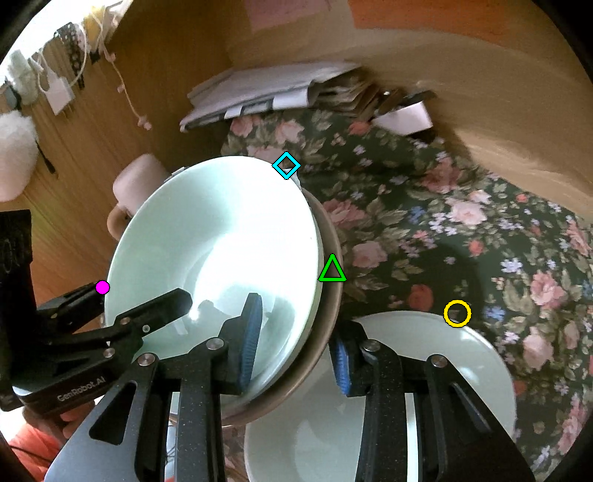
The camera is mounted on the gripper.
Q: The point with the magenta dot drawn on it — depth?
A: 0.140 metres
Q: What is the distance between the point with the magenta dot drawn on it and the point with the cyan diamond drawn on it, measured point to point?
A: 0.248 metres
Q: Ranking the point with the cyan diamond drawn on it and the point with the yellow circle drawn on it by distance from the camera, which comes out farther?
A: the point with the cyan diamond drawn on it
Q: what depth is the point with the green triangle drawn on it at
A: 0.101 metres
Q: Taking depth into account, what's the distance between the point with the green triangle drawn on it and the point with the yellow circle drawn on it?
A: 0.143 metres
